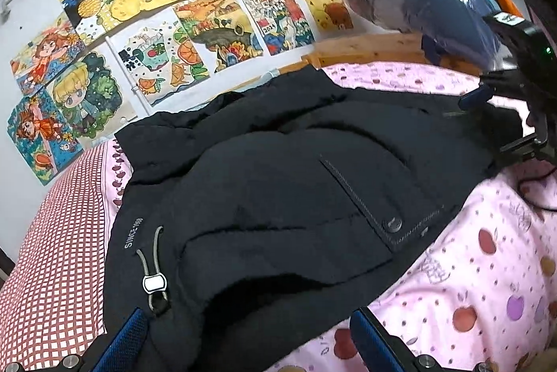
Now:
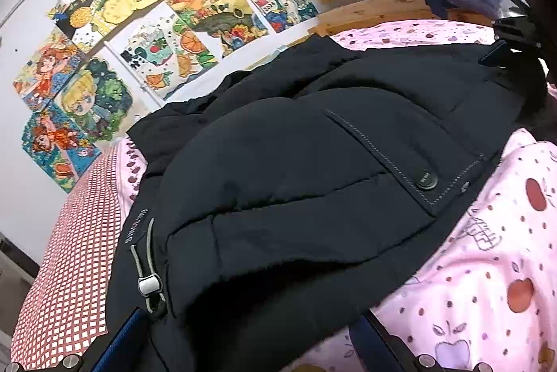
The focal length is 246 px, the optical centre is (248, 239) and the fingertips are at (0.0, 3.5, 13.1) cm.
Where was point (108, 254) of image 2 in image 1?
[92, 256]
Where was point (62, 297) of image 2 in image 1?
[45, 293]
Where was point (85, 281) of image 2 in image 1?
[69, 279]
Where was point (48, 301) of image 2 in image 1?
[30, 295]
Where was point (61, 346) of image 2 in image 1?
[46, 342]
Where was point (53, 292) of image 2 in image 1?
[35, 287]
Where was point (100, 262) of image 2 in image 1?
[83, 263]
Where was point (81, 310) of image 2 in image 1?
[65, 309]
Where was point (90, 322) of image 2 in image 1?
[76, 321]
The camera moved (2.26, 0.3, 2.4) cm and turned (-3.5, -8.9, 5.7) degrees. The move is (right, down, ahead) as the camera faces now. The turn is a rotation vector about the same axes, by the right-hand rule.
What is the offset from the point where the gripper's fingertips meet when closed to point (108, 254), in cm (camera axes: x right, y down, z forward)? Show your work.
Same point in image 1: (92, 256)
Lens distortion: too large to triangulate
Depth ≈ 26.4 cm
Right of the camera ≈ -17.2 cm
Down from the camera ≈ 1.9 cm
From the fingertips = (right, down, depth) - fingertips = (-17.2, 1.9, 26.4) - (0.0, 3.5, 13.1) = (-17.2, -1.6, 13.3) cm
If I closed now, would that point be between the fingertips? no
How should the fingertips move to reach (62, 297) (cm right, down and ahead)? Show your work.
Same point in image 1: (45, 293)
Lens distortion: too large to triangulate
Depth ≈ 22.0 cm
Right of the camera ≈ -21.7 cm
Down from the camera ≈ 6.7 cm
From the fingertips = (right, down, depth) - fingertips = (-21.7, 6.7, 22.0) - (0.0, 3.5, 13.1) = (-21.7, 3.2, 8.9) cm
If I closed now, would that point be between the fingertips? no
